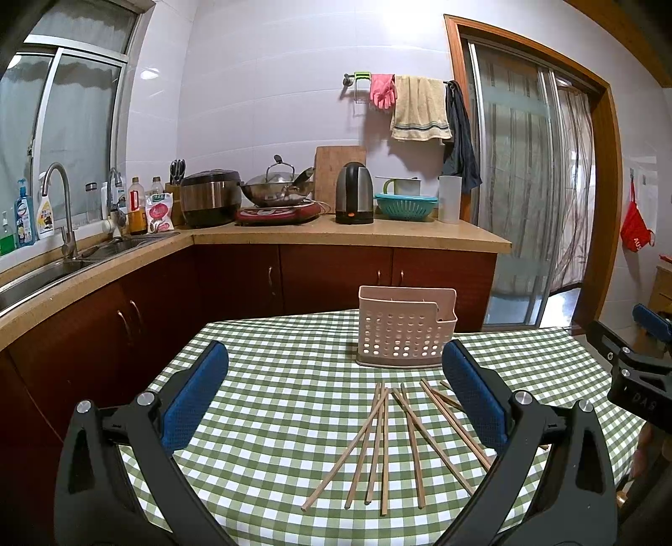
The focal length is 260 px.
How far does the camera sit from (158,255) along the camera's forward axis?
67.4 centimetres

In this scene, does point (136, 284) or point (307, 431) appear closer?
point (307, 431)

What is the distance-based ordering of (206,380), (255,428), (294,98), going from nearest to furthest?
(206,380)
(255,428)
(294,98)

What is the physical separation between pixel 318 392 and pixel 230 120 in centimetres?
148.6

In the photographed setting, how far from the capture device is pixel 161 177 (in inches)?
48.99

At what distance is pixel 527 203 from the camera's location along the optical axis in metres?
1.371

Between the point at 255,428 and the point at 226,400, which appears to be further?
the point at 226,400

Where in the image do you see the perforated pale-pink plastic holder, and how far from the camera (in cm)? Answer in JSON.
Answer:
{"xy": [403, 332], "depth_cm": 44.3}

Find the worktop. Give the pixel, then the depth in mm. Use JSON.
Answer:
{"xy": [273, 378], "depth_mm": 442}

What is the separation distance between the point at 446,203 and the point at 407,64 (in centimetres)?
82.0

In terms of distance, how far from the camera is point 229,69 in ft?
3.702

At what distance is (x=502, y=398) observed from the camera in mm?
65

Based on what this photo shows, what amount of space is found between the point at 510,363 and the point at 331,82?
1436mm

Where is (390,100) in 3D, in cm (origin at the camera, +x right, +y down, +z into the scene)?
(26.3, -81.4, 101.8)

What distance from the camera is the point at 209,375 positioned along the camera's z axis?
8.8 centimetres

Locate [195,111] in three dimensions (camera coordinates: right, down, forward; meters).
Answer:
(-0.891, -1.011, 1.235)

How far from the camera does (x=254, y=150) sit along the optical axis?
1.281 metres

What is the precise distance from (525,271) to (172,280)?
2.057m

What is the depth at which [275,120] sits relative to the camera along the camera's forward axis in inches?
47.88
